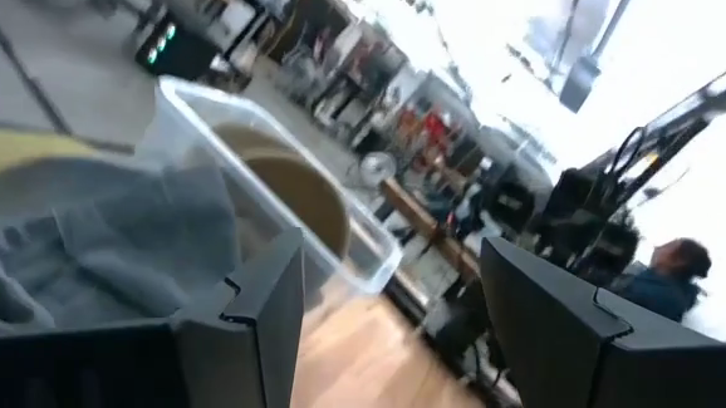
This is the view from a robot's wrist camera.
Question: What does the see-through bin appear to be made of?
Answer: Clear plastic

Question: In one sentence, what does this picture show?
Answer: A tilted, slightly blurry view from a gripper with two dark jaws over a wooden surface, with a clear bin, some grey cloth and a cluttered workspace beyond.

Question: What's the distance between the gripper's fingertips and the point @ 93,251 (cm)?
Answer: 25.7

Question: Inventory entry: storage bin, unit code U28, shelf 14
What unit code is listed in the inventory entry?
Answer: U28

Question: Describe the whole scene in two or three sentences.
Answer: Two dark gripper jaws reach in from the bottom of a tilted view, above a light wooden surface. On the left are a grey cloth and a translucent bin holding something round and tan. Behind them is a busy, blurry room full of equipment, with bright white areas above and a dark-haired person at the right edge.

